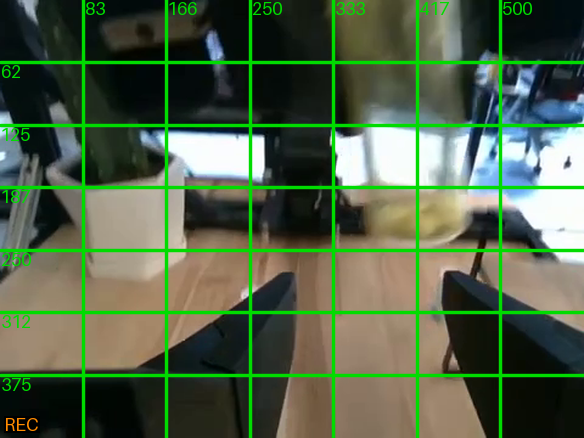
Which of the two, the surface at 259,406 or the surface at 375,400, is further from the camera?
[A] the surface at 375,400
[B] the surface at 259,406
A
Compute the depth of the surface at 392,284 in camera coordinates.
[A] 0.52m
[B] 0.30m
A
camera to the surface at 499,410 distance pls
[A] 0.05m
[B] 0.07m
B
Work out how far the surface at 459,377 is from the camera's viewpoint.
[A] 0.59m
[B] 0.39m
B
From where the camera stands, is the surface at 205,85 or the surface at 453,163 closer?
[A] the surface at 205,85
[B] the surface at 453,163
B
